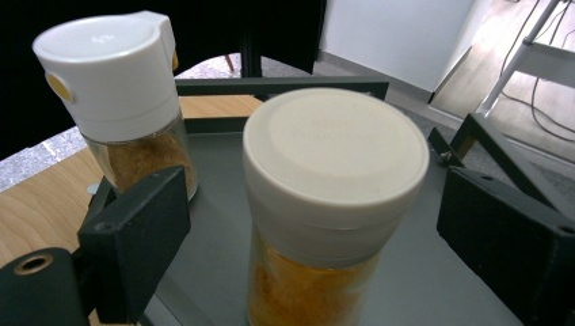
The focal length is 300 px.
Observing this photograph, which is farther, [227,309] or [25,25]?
[25,25]

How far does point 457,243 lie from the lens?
88mm

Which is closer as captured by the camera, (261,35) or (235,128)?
(235,128)

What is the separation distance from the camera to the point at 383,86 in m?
0.288

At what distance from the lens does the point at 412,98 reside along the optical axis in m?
1.954

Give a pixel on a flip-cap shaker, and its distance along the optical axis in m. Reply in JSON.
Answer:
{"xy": [117, 88], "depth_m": 0.143}

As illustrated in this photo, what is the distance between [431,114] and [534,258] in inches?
78.16

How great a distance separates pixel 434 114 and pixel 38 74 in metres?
1.913

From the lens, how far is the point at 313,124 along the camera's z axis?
0.096 metres

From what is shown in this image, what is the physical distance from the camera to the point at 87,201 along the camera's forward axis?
372mm

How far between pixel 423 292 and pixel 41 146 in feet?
5.420

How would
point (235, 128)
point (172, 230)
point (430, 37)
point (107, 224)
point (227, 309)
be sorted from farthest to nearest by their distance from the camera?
point (430, 37)
point (235, 128)
point (227, 309)
point (172, 230)
point (107, 224)

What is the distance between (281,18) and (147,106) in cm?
122.4

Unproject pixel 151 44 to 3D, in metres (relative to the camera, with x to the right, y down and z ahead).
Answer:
(-0.067, -0.059, 0.145)

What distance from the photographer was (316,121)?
0.097 metres

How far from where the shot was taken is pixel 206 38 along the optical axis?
1.227 meters

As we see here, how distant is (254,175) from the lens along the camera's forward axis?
0.084 metres

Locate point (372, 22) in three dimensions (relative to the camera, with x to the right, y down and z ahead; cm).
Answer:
(54.2, -89.3, 186.7)
